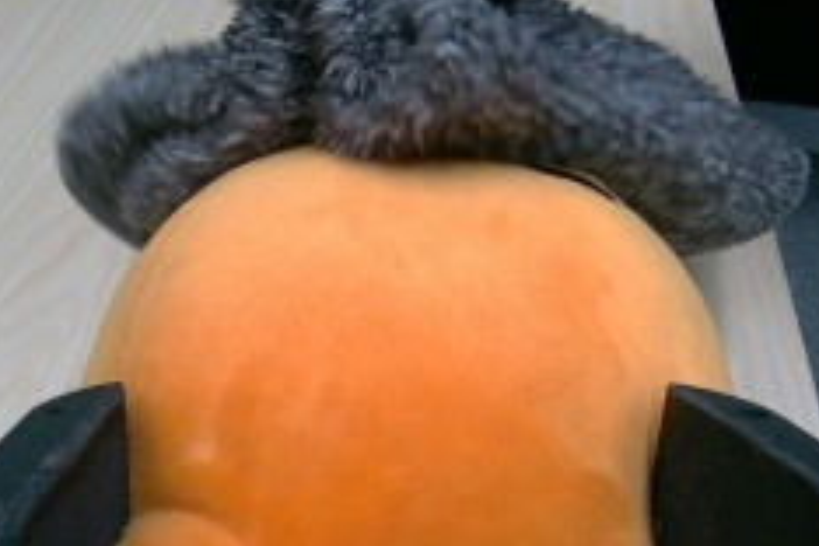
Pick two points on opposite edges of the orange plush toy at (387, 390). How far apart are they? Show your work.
Physical size ≈ 8.4 cm
Opposite edges: (130, 405), (721, 371)
Size in pixels = √((721 − 130)² + (405 − 371)²) = 592 px
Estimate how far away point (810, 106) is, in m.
1.156
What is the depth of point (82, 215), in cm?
29.6
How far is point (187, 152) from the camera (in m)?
0.140
